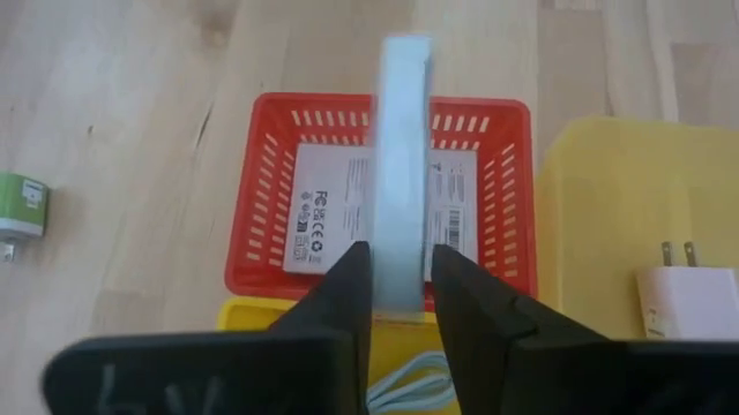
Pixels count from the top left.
Query: Which side of the white printed packet seen at x=403, y=173 is the white charger seen at x=681, y=302 on, left or right?
Result: right
Query: Sorting objects by depth in ascending order, with depth measured from the camera, which comes first, the white printed packet seen at x=403, y=173 or the white charger seen at x=681, y=302?
Result: the white printed packet
Query: Suppose the camera faces due south. Is the white printed packet seen at x=403, y=173 on the east or west side of the white charger seen at x=681, y=302?
Result: east
Query: A scanner reads this picture one horizontal line at a time, beginning with the bottom line. Which of the white charger seen at x=681, y=302 or the white printed packet seen at x=403, y=173 does it reach first?
Result: the white charger
